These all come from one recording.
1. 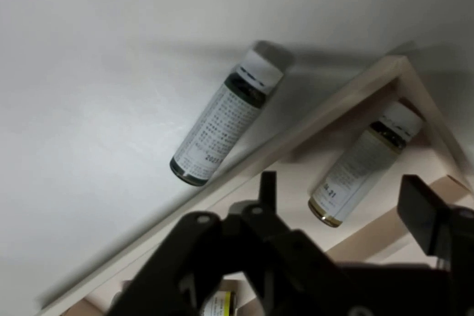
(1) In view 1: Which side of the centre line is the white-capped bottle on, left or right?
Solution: right
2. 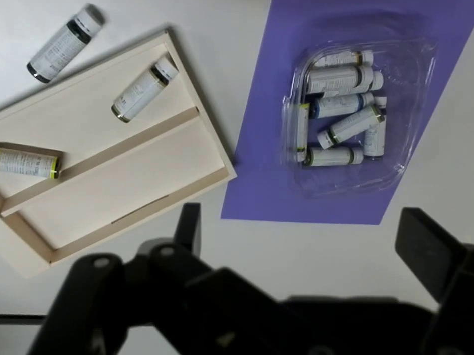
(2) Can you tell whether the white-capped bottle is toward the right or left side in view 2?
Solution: left
